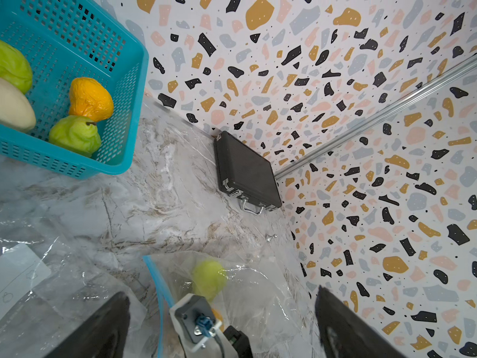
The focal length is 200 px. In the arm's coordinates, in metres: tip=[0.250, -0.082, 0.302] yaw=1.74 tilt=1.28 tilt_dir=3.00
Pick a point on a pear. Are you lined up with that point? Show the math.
Pear: at (208, 279)
Spot straight below the gripper: (59, 338)
Offset right in the image ≈ 0.228 m
Offset up in the image ≈ 0.107 m
Image right, in the arm's axes = (cos(yaw), sin(yaw)) = (cos(1.74), sin(1.74)) = (-0.168, 0.986)
Image up, in the arm's axes = (-sin(yaw), cos(yaw)) = (-0.986, -0.168)
Move = offset right × image right + offset up × image up = 0.228 × (-0.168, 0.986) + 0.107 × (-0.986, -0.168) = (-0.144, 0.207) m
Goal = tip + move = (0.250, -0.082) + (-0.144, 0.207) = (0.106, 0.125) m
Distance to move = √((-0.144)² + 0.207²) = 0.252 m
Lined up (within 0.02 m)? 0.252 ≥ 0.02, so no
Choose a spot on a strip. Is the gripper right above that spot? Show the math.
Strip: at (159, 281)
Spot straight below the gripper: (59, 338)
Offset right in the image ≈ 0.112 m
Offset up in the image ≈ 0.081 m
Image right, in the arm's axes = (cos(yaw), sin(yaw)) = (cos(1.74), sin(1.74)) = (-0.168, 0.986)
Image up, in the arm's axes = (-sin(yaw), cos(yaw)) = (-0.986, -0.168)
Move = offset right × image right + offset up × image up = 0.112 × (-0.168, 0.986) + 0.081 × (-0.986, -0.168) = (-0.099, 0.097) m
Goal = tip + move = (0.250, -0.082) + (-0.099, 0.097) = (0.151, 0.015) m
Distance to move = √((-0.099)² + 0.097²) = 0.139 m
Lined up (within 0.02 m)? 0.139 ≥ 0.02, so no
